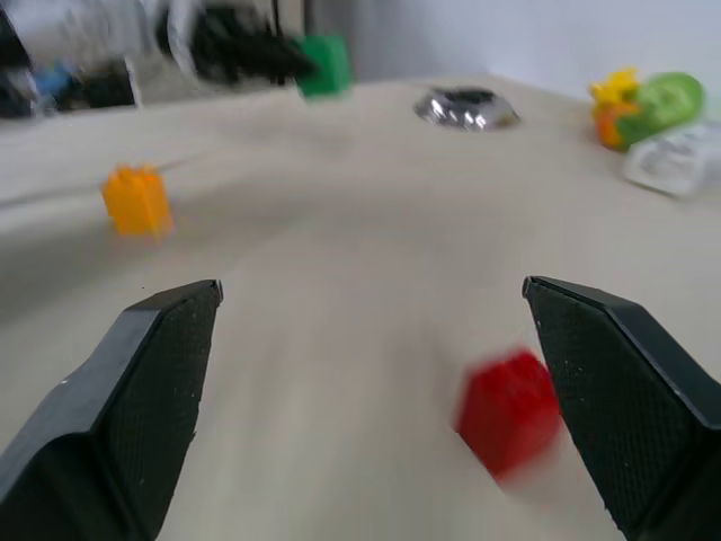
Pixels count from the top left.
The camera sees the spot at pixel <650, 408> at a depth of 6.3 centimeters.
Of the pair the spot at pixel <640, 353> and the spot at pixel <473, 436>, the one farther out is the spot at pixel <473, 436>.
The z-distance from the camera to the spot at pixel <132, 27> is 30.5 centimeters.
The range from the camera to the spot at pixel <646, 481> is 6.4 centimeters.
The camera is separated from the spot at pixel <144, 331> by 7.0 centimeters.
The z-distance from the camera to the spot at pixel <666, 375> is 6.1 centimeters.
